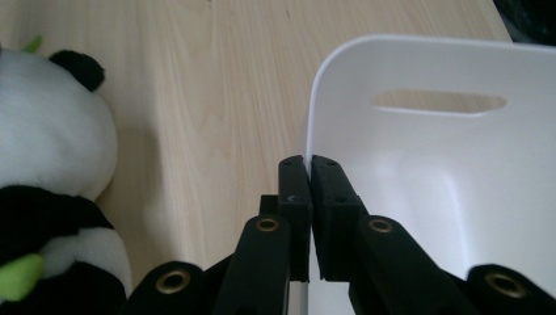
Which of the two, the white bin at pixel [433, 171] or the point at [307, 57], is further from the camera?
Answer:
the point at [307, 57]
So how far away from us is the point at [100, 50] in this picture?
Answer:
27.2 cm
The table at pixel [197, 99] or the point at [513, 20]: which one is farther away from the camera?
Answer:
the point at [513, 20]
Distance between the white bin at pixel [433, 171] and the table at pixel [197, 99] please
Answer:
22.6 cm
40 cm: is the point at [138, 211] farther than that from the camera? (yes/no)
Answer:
no
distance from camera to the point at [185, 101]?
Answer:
26.6 cm
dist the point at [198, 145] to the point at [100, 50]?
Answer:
13.7 cm
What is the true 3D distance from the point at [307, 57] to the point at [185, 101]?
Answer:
13.1 cm
